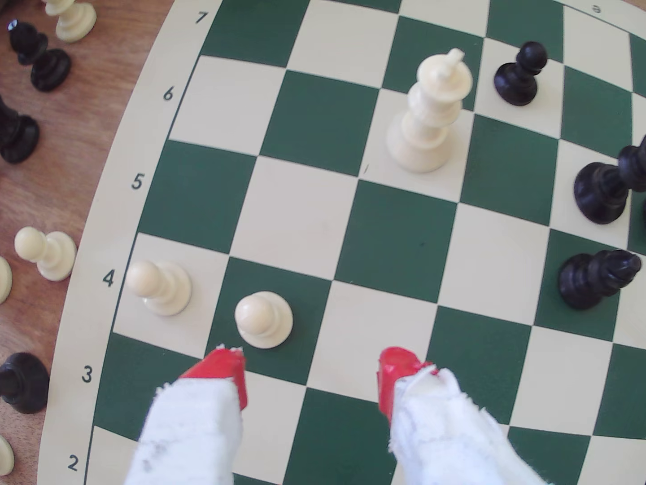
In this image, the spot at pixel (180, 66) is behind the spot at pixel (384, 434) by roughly 2.8 cm.
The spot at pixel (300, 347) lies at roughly 18.5 cm from the camera.
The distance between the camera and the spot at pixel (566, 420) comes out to 17.8 cm.
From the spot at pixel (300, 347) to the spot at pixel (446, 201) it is 7.2 cm.
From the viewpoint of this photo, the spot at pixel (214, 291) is 18.9 cm away.
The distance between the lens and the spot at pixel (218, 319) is 18.7 cm.
